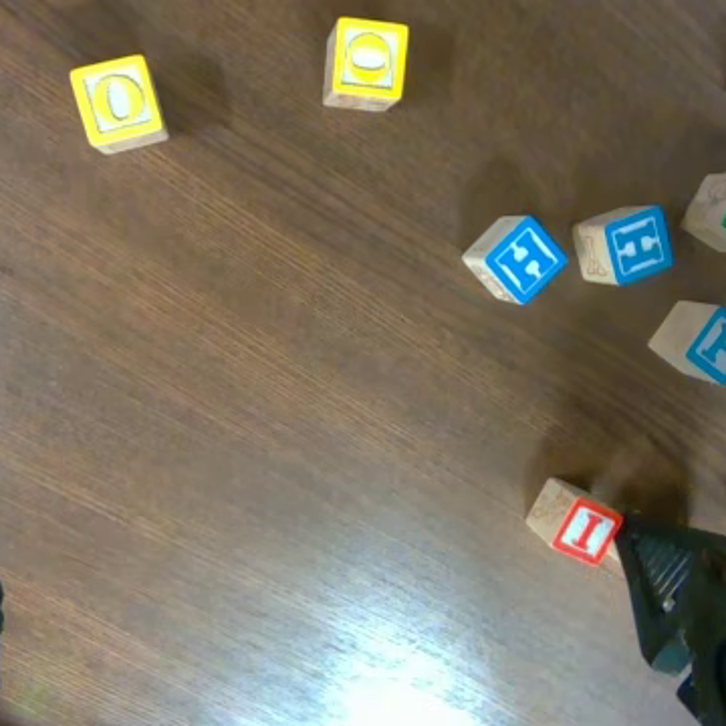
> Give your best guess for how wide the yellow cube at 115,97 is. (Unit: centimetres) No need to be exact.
~3 centimetres.
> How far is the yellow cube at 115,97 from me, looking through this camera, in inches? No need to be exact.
~10 inches.
